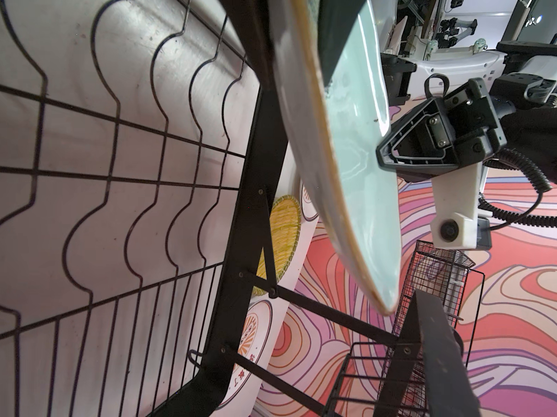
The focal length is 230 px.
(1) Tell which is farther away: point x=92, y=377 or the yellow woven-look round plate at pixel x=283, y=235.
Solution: yellow woven-look round plate at pixel x=283, y=235
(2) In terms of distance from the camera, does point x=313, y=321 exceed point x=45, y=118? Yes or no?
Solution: Yes
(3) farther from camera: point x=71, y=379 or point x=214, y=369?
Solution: point x=214, y=369
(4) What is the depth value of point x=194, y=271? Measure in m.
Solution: 0.266
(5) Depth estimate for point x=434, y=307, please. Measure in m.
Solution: 0.151
